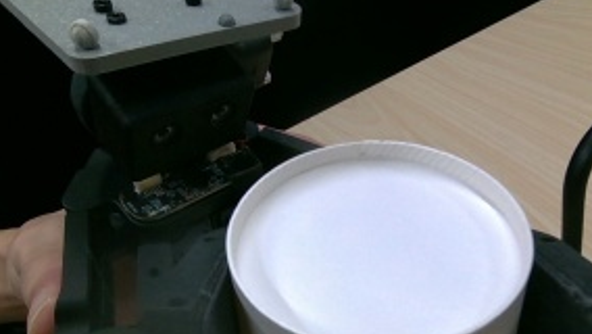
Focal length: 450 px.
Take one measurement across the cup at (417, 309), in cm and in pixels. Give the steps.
True size ~ 4.5 cm
Endpoints: (242, 309), (520, 309)
Size in the image = 520 - 242 = 278 px
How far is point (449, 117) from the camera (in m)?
0.397
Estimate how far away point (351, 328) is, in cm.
7.1
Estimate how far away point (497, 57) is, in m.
0.447
